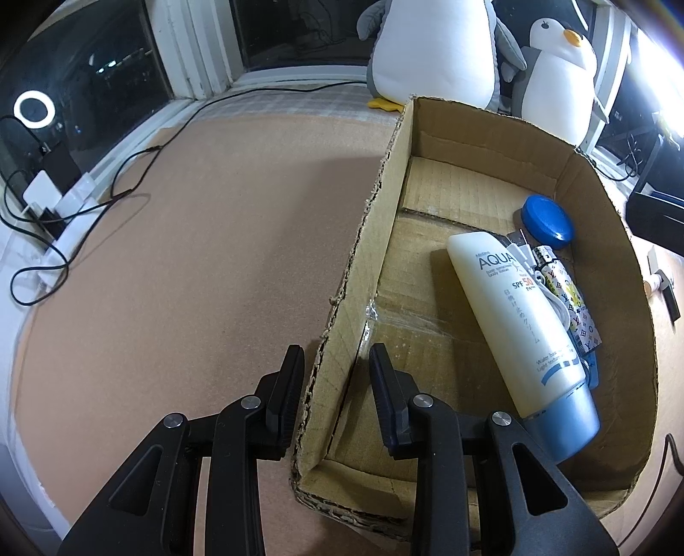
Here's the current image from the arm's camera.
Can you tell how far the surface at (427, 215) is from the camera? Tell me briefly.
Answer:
The surface at (427, 215) sits about 0.178 metres away.
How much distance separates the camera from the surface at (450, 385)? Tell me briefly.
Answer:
It's about 0.119 metres away.
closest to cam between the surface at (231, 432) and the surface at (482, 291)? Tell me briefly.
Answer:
The surface at (231, 432).
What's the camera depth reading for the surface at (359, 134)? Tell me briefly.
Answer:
Approximately 0.248 metres.
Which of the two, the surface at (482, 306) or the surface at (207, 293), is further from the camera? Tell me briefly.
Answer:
It's the surface at (207, 293).
